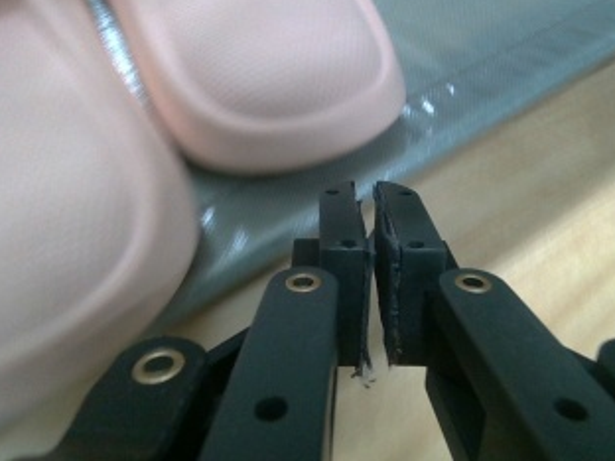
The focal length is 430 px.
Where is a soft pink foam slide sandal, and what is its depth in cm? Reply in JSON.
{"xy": [269, 62], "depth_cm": 13.7}
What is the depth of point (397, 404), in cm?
12.1
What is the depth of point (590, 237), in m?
0.151
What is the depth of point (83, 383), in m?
0.114
